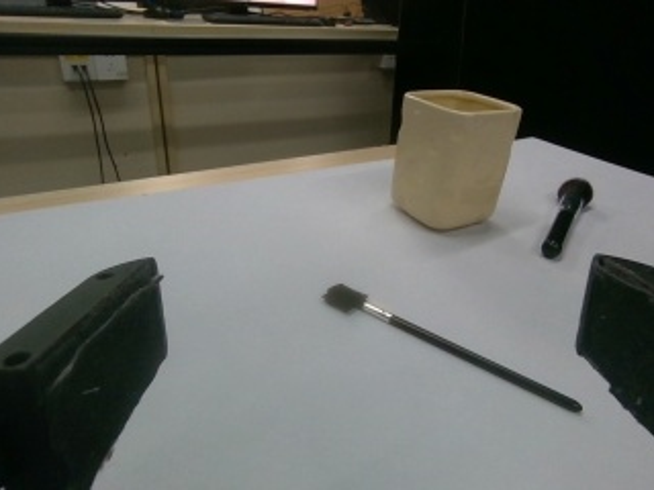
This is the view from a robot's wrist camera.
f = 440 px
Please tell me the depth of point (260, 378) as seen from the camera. Depth: 237 mm.
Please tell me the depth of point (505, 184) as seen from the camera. Depth: 516 mm.
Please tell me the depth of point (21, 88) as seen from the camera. Depth: 1199 mm.
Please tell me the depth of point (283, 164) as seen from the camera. Depth: 590 mm.
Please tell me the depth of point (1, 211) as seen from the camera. Depth: 424 mm.
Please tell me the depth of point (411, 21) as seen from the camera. Depth: 1431 mm.
